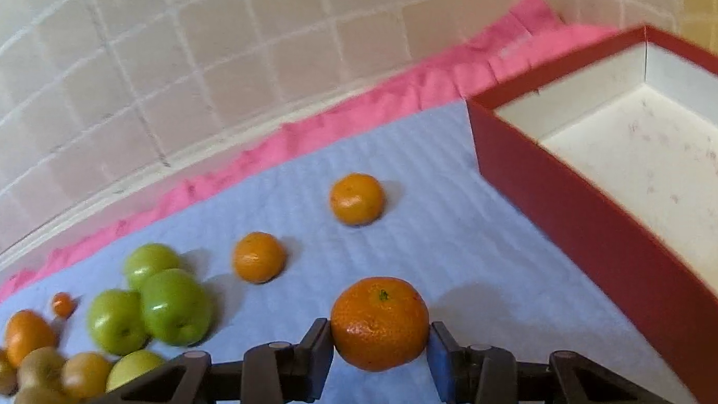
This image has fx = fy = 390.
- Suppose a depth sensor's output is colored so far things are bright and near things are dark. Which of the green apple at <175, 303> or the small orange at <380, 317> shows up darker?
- The small orange
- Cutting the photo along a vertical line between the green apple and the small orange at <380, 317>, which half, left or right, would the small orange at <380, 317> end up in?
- Right
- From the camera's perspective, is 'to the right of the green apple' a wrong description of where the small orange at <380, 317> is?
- No
